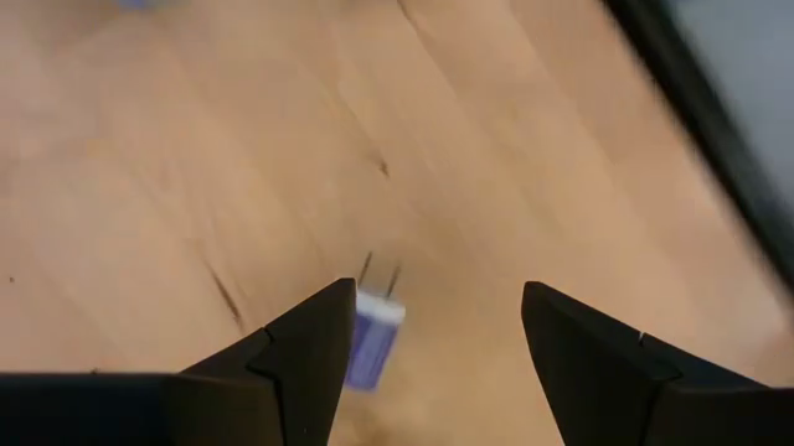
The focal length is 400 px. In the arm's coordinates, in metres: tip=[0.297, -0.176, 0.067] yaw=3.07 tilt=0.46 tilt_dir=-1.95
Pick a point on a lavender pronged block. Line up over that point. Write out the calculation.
Lavender pronged block: pixel (370, 345)
Going straight down, the gripper lands at: (400, 282)
Error right in the image ≈ -0.015 m
Error up in the image ≈ -0.022 m
Image right, in the arm's axes = (cos(yaw), sin(yaw)) = (cos(3.07), sin(3.07)) = (-0.997, 0.072)
Image up, in the arm's axes = (-sin(yaw), cos(yaw)) = (-0.072, -0.997)
Move = error right × image right + error up × image up = -0.015 × (-0.997, 0.072) + (-0.022) × (-0.072, -0.997) = (0.017, 0.021) m
New position = tip + move = (0.297, -0.176) + (0.017, 0.021) = (0.314, -0.155) m
Distance to move = √(0.017² + 0.021²) = 0.027 m
Already lined up (within 0.02 m)? 0.027 ≥ 0.02, so no
